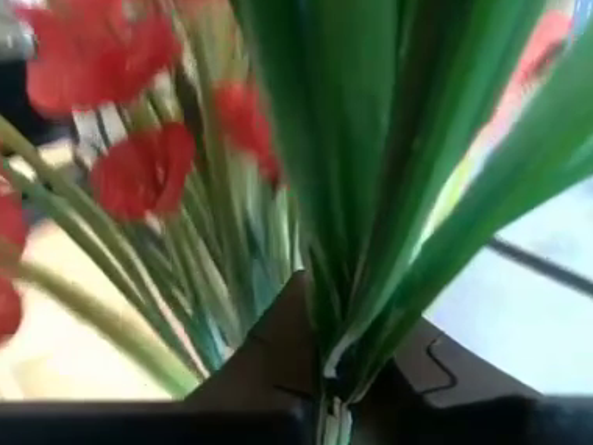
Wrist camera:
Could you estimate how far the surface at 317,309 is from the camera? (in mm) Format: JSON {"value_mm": 83}
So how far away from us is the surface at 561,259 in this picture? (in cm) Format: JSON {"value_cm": 169.6}
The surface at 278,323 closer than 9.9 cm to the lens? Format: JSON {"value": true}
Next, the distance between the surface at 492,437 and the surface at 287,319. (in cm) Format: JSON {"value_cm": 4.1}
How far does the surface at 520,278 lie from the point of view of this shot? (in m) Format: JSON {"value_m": 1.664}
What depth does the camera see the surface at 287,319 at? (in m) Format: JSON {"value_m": 0.080}
